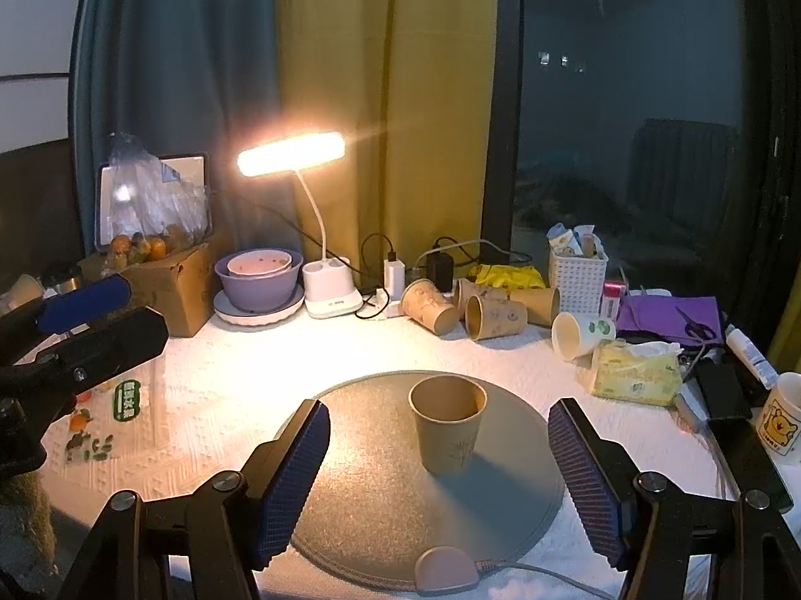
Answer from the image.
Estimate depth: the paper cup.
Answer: 32.3 cm.
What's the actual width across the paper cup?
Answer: 6.0 cm.
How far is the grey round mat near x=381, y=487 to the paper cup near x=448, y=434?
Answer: 9.1 cm.
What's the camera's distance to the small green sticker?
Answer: 39.0 cm.
